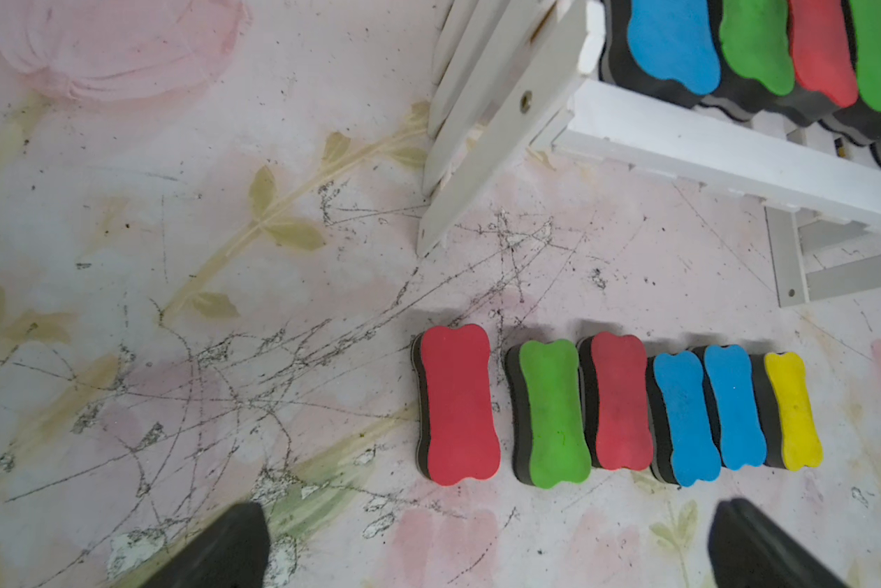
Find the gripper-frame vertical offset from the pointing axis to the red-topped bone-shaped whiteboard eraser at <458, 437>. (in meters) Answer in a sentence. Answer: The gripper's vertical error to the red-topped bone-shaped whiteboard eraser at <458, 437>, expressed in its own frame, is 0.087 meters down.
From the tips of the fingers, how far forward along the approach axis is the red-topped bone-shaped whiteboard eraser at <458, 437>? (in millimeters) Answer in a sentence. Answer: The axial distance from the jaws to the red-topped bone-shaped whiteboard eraser at <458, 437> is 106 millimeters.
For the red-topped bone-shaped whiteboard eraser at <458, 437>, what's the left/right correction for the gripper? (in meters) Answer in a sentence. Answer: Laterally, the red-topped bone-shaped whiteboard eraser at <458, 437> lies away from the gripper tips by 0.015 meters left.
